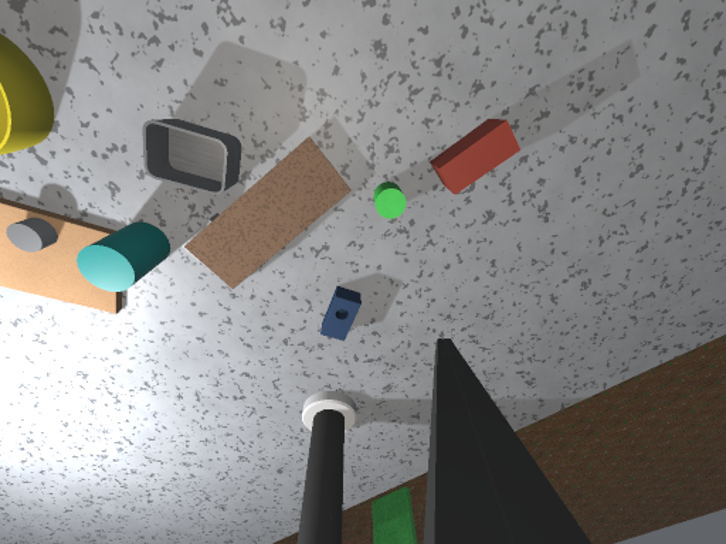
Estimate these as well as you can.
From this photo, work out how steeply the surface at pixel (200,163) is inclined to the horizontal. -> 0 degrees
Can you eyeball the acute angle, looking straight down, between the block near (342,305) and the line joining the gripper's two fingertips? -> 68 degrees
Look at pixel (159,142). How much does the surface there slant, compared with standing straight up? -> 0 degrees
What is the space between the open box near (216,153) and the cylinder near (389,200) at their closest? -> 14.7 centimeters
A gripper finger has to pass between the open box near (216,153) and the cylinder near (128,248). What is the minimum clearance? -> 7.5 centimeters
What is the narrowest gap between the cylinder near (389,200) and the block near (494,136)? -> 4.1 centimeters
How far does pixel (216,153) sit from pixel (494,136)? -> 27.6 centimeters
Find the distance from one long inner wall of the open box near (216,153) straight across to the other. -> 4.7 centimeters
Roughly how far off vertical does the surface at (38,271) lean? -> 90 degrees
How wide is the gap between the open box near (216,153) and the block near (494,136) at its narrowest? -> 19.9 centimeters
